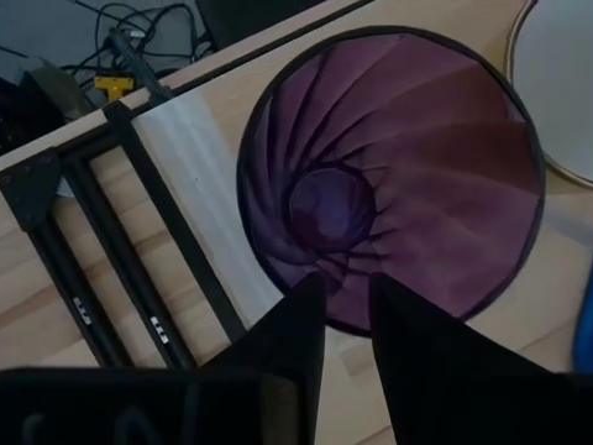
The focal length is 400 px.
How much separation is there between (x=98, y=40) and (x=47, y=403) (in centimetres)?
152.4

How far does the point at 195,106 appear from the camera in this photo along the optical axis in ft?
0.874

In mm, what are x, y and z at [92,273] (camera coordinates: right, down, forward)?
(-204, 51, 407)

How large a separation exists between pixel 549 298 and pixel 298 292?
434 mm

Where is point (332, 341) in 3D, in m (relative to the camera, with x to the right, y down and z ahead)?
(0.038, 0.124, 0.413)

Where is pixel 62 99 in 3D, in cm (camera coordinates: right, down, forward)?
(-62.7, -33.0, 109.8)

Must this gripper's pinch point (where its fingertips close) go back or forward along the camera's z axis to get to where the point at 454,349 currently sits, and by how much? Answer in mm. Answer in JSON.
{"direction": "back", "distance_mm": 46}

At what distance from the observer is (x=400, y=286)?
0.094 meters

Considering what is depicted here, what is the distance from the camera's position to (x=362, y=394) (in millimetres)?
412

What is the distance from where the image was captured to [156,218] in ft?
1.353

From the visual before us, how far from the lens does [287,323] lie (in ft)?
0.244

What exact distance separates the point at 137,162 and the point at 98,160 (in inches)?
8.29

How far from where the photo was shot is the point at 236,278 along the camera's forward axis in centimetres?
26.5

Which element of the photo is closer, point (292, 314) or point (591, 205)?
point (292, 314)

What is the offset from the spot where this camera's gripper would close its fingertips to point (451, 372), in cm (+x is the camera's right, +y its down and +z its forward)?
(0.7, 0.2, -5.2)

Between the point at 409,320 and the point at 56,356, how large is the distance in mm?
433

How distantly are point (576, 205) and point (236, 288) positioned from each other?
386mm

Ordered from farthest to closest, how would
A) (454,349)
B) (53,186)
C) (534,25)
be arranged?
(53,186) > (534,25) > (454,349)

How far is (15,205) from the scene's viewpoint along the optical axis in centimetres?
38.5

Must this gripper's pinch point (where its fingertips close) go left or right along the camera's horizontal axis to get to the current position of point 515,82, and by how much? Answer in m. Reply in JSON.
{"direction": "right", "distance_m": 0.075}

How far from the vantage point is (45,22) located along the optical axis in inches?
51.21

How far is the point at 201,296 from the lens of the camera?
1.351 ft

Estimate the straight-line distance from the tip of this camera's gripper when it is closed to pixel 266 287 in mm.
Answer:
163

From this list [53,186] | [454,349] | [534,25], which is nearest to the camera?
[454,349]

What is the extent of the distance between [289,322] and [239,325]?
16.9cm

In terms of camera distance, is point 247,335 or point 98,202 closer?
point 247,335
